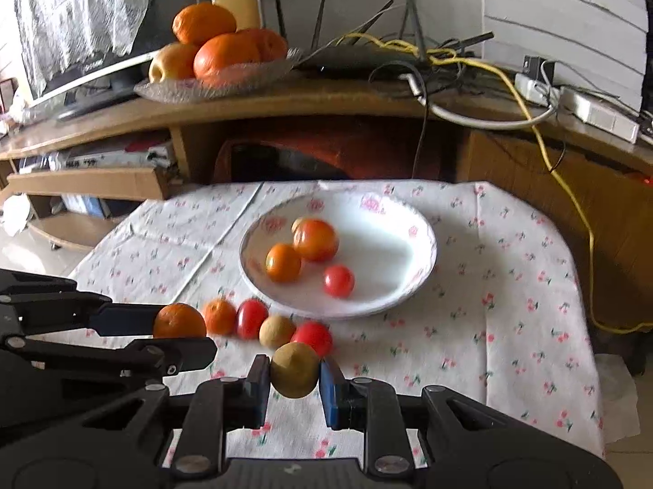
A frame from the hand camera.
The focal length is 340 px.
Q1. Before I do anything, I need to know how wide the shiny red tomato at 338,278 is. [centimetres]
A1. 2.5 centimetres

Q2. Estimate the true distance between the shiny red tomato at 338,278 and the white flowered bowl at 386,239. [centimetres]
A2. 8.8 centimetres

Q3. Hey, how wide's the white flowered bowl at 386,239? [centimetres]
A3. 17.7 centimetres

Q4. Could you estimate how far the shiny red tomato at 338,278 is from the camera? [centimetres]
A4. 27.9 centimetres

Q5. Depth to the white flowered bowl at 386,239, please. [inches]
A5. 13.1 inches

